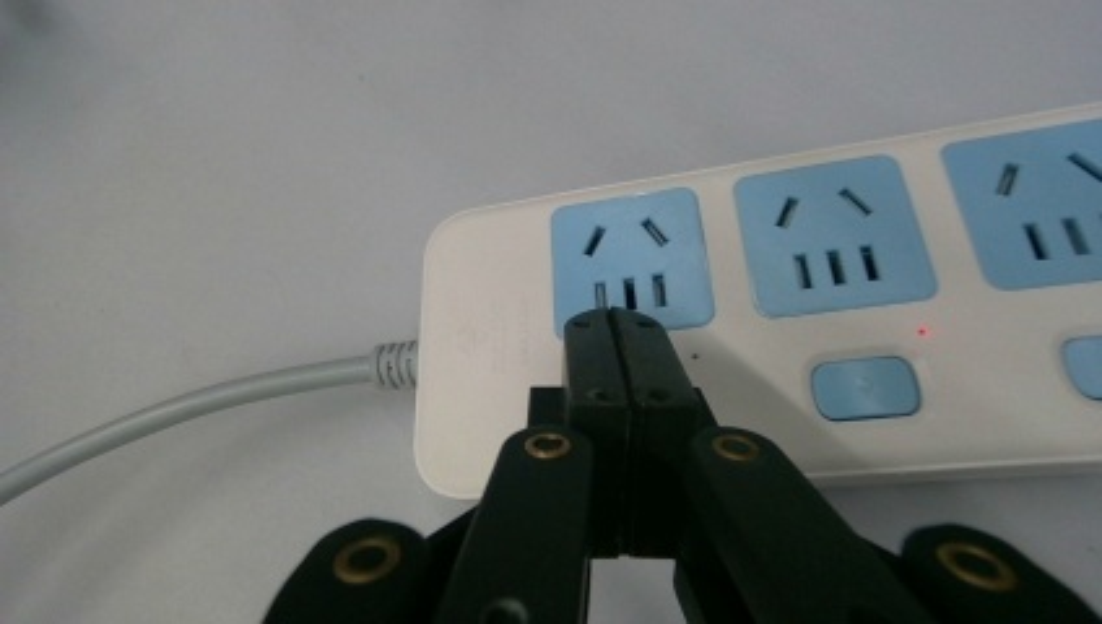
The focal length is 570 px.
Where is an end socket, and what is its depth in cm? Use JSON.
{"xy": [630, 256], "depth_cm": 12.5}
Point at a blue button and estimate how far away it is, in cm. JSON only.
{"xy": [866, 388], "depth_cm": 10.4}
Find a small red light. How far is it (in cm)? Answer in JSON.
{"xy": [923, 331], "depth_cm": 10.5}
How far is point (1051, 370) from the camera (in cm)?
9.8
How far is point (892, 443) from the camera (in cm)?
10.0
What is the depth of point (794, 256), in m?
0.116
